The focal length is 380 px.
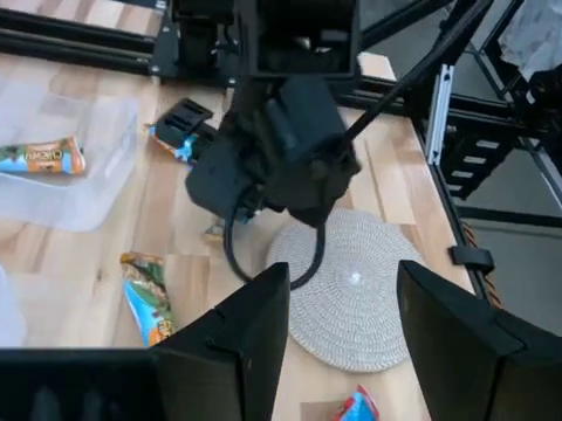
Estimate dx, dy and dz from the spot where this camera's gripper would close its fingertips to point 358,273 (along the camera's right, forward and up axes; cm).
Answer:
(7.0, 31.9, -5.1)

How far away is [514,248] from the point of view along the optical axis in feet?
5.759

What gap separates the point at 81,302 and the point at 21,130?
0.781 feet

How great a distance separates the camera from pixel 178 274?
393mm

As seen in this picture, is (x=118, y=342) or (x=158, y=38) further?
(x=158, y=38)

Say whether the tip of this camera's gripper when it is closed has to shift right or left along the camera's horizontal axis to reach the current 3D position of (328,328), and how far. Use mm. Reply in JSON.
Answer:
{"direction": "right", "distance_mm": 29}

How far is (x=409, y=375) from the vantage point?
1.225 feet

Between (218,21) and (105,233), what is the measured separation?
310mm

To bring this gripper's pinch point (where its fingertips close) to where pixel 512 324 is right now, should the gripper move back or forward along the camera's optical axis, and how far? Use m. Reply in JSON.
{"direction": "back", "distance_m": 0.044}

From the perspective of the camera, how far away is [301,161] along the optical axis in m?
0.239

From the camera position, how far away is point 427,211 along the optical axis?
521 millimetres

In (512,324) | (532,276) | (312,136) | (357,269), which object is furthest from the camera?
(532,276)

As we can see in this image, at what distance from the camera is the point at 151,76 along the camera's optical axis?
56.8 centimetres

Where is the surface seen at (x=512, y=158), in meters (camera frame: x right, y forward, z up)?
(1.412, 2.199, 0.319)

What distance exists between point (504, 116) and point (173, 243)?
25.11 inches

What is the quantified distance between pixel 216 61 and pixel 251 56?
0.362 meters

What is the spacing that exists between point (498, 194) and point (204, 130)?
202.7 cm

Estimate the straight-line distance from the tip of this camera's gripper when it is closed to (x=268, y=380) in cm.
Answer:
3.9

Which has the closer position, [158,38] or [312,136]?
[312,136]

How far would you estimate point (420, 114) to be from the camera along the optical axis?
631 millimetres

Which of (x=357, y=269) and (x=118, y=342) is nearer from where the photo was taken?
(x=118, y=342)

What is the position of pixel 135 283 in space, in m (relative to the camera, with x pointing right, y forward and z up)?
(-0.134, 0.360, -0.068)

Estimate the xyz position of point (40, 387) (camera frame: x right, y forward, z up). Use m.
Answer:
(-0.022, 0.037, -0.016)

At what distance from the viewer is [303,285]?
39.9 cm

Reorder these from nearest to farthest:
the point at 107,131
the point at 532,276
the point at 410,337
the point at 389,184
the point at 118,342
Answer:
1. the point at 410,337
2. the point at 118,342
3. the point at 107,131
4. the point at 389,184
5. the point at 532,276

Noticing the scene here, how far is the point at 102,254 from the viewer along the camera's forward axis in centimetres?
39.1

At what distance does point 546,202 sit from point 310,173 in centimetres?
230.5
